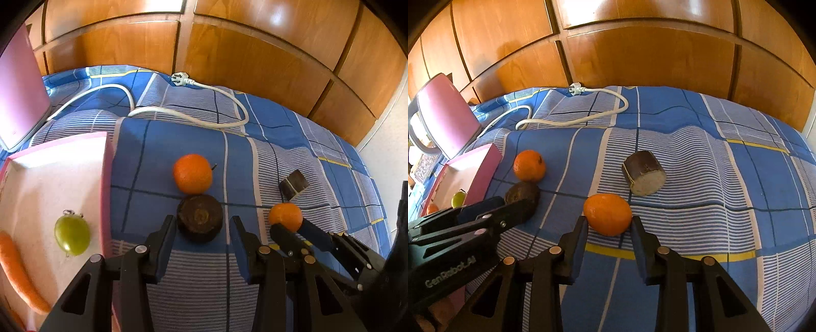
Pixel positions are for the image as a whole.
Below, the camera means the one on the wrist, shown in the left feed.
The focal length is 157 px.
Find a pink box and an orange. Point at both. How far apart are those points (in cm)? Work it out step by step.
Pink box: at (106, 164), depth ~ 12.1 cm
Orange: at (193, 173), depth ~ 13.2 cm
Difference across the image ~ 7.9 cm
Depth difference = 13.2 - 12.1 = 1.1 cm
Total distance = sqrt(difference across the image**2 + depth difference**2) = sqrt(7.9**2 + 1.1**2) = 8.0 cm
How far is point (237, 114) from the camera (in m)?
0.25
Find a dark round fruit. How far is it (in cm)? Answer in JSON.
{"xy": [200, 217], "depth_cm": 12.1}
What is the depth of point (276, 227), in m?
0.13
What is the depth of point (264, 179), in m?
0.18
